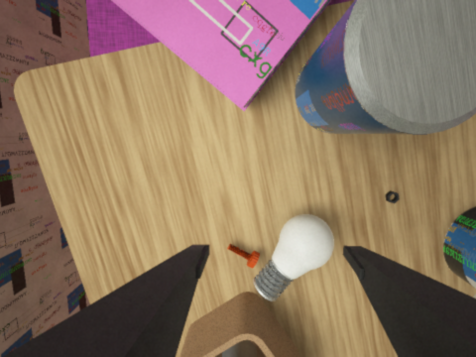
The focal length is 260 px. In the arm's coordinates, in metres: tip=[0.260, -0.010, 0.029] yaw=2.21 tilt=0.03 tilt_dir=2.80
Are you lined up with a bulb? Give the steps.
Bulb: at (296, 254)
Spot straight below the gripper: (265, 197)
Error right in the picture ≈ 0.021 m
Error up in the picture ≈ -0.033 m
Picture right, in the arm's axes = (cos(yaw), sin(yaw)) = (cos(2.21), sin(2.21)) = (-0.597, 0.803)
Picture up, in the arm's axes = (-sin(yaw), cos(yaw)) = (-0.803, -0.597)
Move = error right * picture right + error up * picture up = 0.021 * (-0.597, 0.803) + (-0.033) * (-0.803, -0.597) = (0.014, 0.037) m
New position = tip + move = (0.260, -0.010) + (0.014, 0.037) = (0.274, 0.027) m
Length of the move = sqrt(0.014^2 + 0.037^2) = 0.040 m
Lined up (within 0.02 m)? 0.040 >= 0.02, so no
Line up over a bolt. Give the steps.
Bolt: at (245, 254)
Spot straight below the gripper: (265, 197)
Error right in the picture ≈ -0.017 m
Error up in the picture ≈ -0.048 m
Picture right, in the arm's axes = (cos(yaw), sin(yaw)) = (cos(2.21), sin(2.21)) = (-0.597, 0.803)
Picture up, in the arm's axes = (-sin(yaw), cos(yaw)) = (-0.803, -0.597)
Move = error right * picture right + error up * picture up = -0.017 * (-0.597, 0.803) + (-0.048) * (-0.803, -0.597) = (0.049, 0.015) m
New position = tip + move = (0.260, -0.010) + (0.049, 0.015) = (0.309, 0.005) m
Length of the move = sqrt(0.049^2 + 0.015^2) = 0.051 m
Lined up before the move (within 0.02 m)? 0.051 >= 0.02, so no
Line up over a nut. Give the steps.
Nut: at (395, 196)
Spot straight below the gripper: (265, 197)
Error right in the picture ≈ 0.114 m
Error up in the picture ≈ 0.002 m
Picture right, in the arm's axes = (cos(yaw), sin(yaw)) = (cos(2.21), sin(2.21)) = (-0.597, 0.803)
Picture up, in the arm's axes = (-sin(yaw), cos(yaw)) = (-0.803, -0.597)
Move = error right * picture right + error up * picture up = 0.114 * (-0.597, 0.803) + 0.002 * (-0.803, -0.597) = (-0.070, 0.090) m
New position = tip + move = (0.260, -0.010) + (-0.070, 0.090) = (0.190, 0.080) m
Length of the move = sqrt((-0.070)^2 + 0.090^2) = 0.114 m
Lined up before the move (within 0.02 m)? 0.114 >= 0.02, so no
